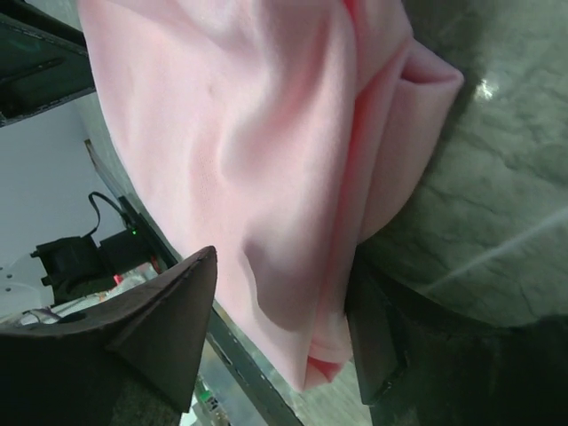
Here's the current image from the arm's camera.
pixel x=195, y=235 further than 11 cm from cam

Yes

